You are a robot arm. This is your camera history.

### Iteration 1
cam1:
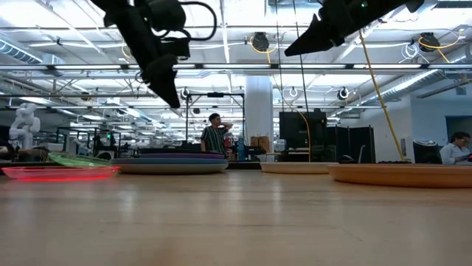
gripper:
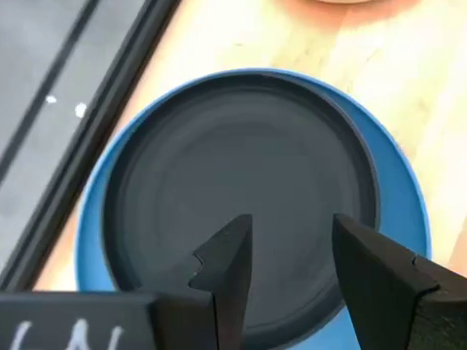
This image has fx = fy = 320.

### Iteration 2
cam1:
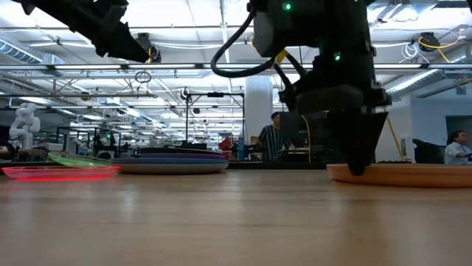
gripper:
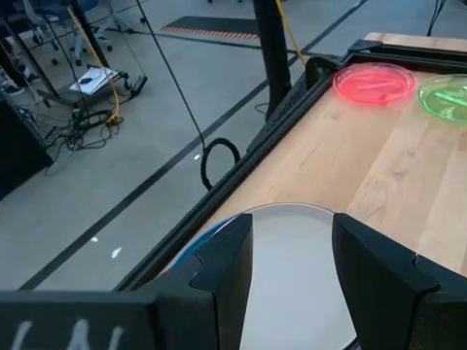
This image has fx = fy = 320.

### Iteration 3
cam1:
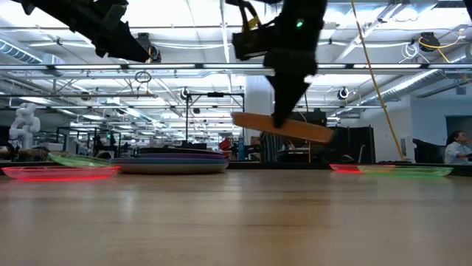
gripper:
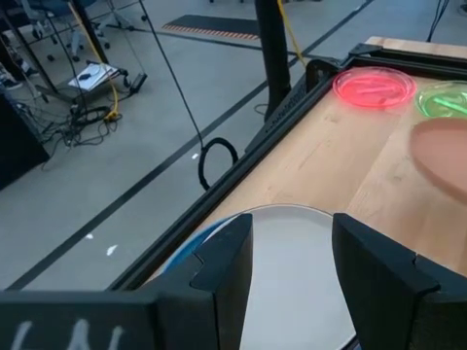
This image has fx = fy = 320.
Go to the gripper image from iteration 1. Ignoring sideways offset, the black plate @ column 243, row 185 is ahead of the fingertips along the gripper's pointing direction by 5.3 inches.
